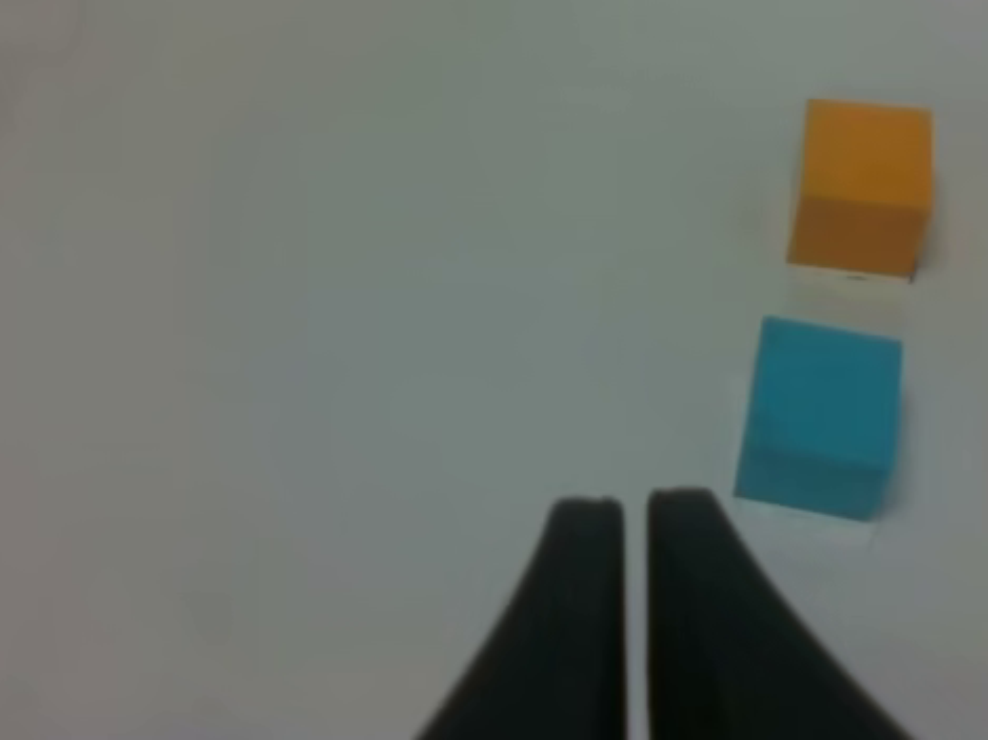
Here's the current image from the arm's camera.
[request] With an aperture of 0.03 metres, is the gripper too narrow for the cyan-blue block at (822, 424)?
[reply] yes
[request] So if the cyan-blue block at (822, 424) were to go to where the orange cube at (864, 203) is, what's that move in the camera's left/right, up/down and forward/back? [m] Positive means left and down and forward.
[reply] -0.021, -0.062, +0.043
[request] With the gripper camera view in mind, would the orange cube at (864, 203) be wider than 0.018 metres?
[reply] yes
